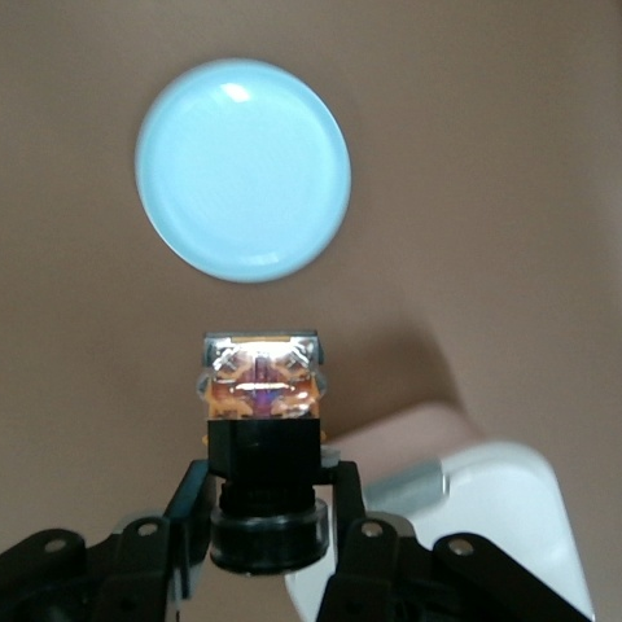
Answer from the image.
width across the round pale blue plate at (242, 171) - 0.186 meters
